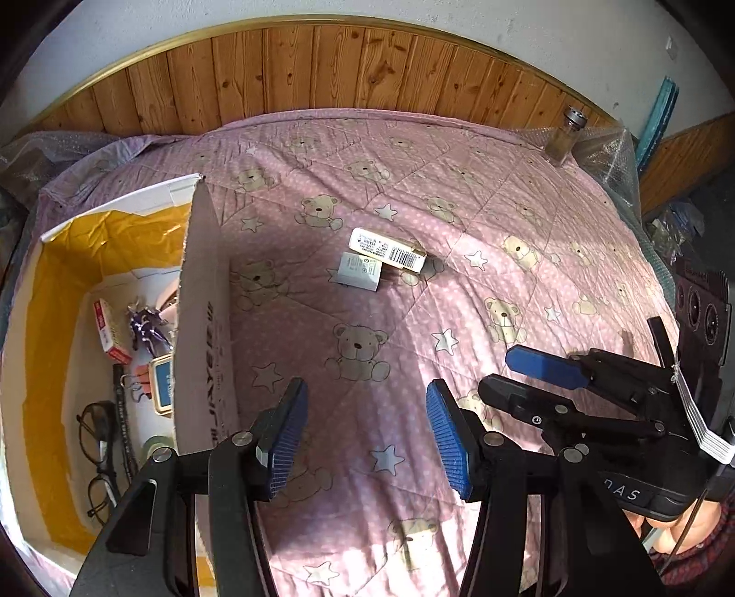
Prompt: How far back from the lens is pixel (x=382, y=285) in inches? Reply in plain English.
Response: The depth is 11.7 in.

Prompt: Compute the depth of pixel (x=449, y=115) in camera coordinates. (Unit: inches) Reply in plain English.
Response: Roughly 20.3 in from the viewpoint.

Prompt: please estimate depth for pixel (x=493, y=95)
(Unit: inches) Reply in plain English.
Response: Estimated at 18.4 in.

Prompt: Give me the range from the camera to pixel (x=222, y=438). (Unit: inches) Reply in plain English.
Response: Estimated at 6.1 in.

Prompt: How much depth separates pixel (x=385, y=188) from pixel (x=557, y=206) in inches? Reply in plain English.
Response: Close to 2.9 in.

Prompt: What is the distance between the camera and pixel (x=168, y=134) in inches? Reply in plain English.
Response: Estimated at 15.3 in.

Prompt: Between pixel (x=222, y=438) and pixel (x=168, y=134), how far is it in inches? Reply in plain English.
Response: Approximately 23.6 in.

